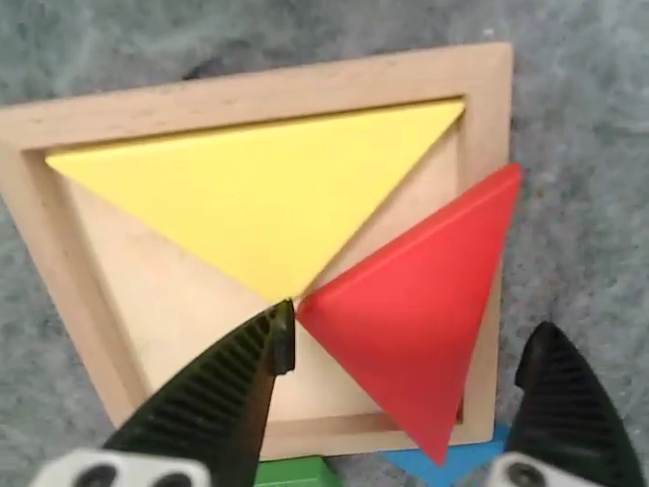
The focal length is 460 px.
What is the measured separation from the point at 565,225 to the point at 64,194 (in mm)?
142

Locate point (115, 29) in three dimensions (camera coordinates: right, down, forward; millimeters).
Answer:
(-48, -49, 110)

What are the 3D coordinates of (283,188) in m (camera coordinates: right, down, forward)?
(-0.009, -0.013, 0.119)

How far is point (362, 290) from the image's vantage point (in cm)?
12.6

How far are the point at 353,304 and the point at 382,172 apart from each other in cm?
3.7

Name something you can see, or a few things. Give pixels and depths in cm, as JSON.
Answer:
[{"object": "square wooden tray", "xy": [31, 194], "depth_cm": 11.7}, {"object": "large red triangle", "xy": [416, 294], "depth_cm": 12.5}, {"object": "large yellow triangle", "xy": [264, 194], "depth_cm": 11.9}]

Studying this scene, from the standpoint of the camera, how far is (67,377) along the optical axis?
0.157m

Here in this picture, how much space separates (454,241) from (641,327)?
8.7 cm

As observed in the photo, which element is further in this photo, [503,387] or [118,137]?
[503,387]

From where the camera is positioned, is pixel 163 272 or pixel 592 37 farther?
pixel 163 272

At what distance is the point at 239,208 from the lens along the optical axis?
12.1 cm

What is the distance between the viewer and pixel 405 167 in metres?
0.117

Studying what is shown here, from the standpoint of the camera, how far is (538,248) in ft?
0.458

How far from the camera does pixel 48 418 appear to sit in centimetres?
16.6

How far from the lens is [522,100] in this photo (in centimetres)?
11.9

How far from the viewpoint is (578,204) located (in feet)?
0.438
